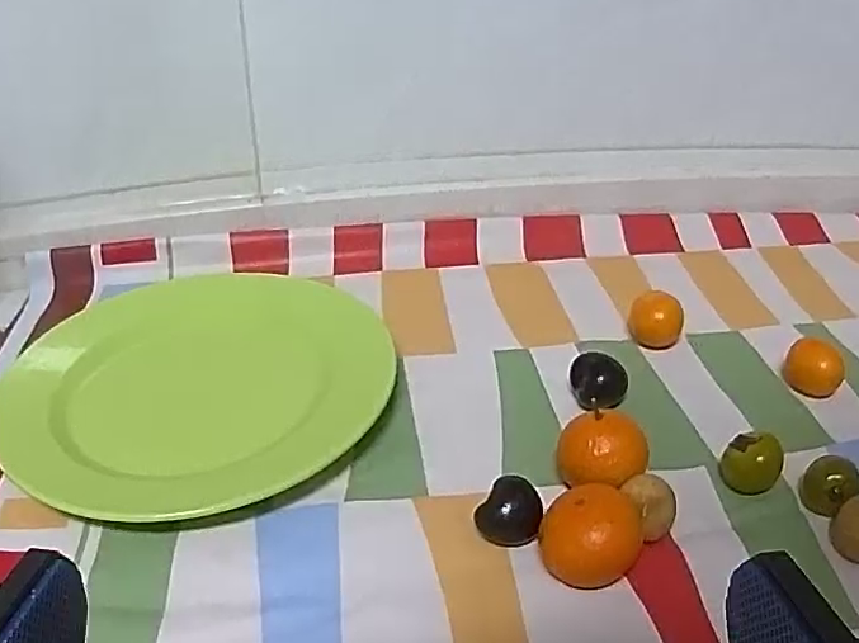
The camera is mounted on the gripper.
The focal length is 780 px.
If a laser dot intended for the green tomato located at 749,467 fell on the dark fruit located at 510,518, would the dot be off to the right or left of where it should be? left
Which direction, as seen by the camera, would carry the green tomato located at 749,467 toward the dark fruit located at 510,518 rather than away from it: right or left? left
